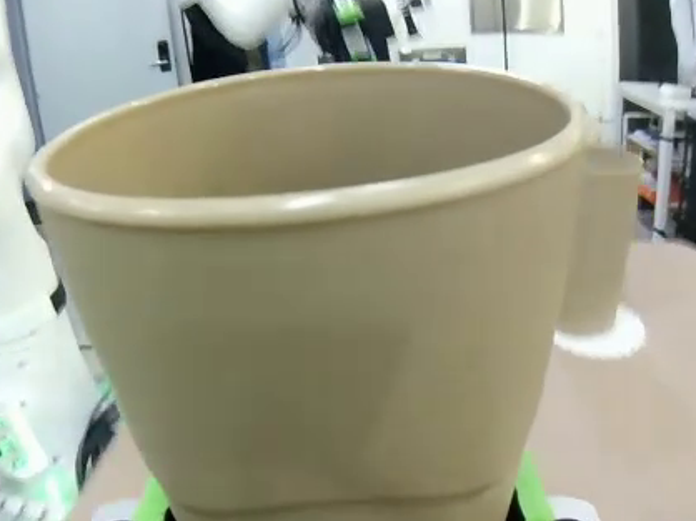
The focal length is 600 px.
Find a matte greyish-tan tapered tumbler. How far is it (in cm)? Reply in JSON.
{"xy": [315, 260], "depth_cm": 5.7}
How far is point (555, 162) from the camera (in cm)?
6.3
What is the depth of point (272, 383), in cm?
6.7
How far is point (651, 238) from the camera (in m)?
2.630
